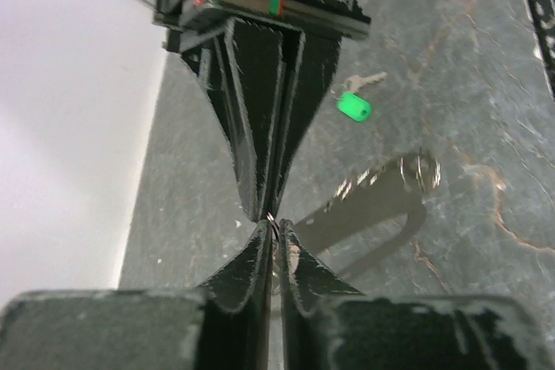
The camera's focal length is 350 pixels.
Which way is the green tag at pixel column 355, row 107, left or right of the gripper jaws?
right
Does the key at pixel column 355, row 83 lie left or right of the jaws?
right
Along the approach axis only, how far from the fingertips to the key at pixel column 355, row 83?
0.255 meters
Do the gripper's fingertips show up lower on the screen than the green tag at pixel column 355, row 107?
yes
